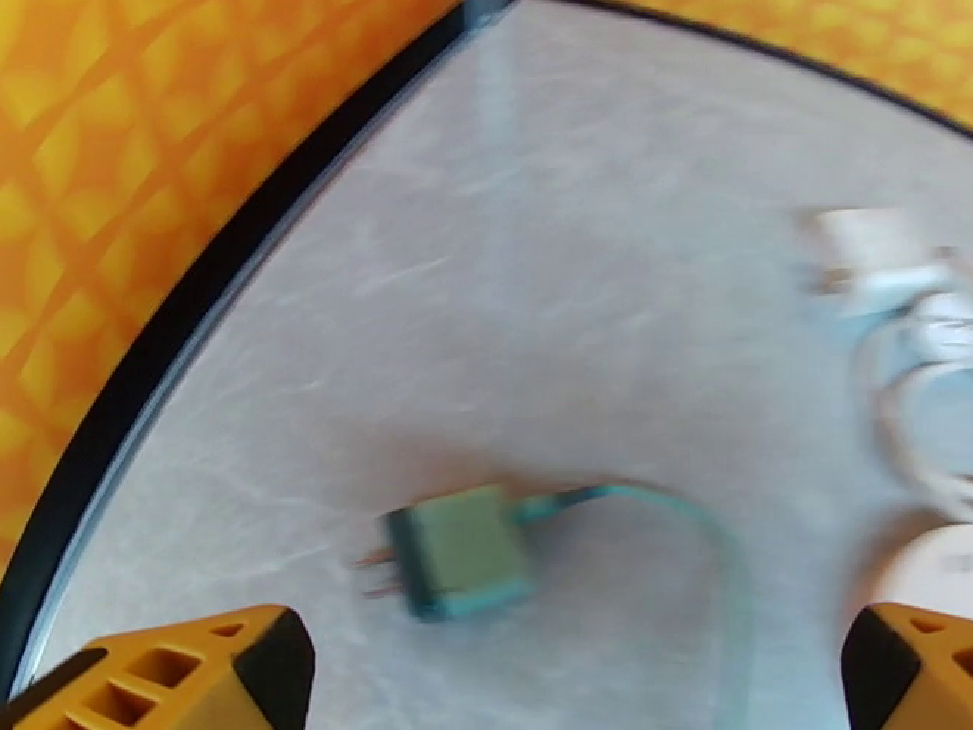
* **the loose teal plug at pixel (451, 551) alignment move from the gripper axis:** Left by 4.1 cm; down by 7.4 cm.
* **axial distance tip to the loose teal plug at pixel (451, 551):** 8.6 cm.
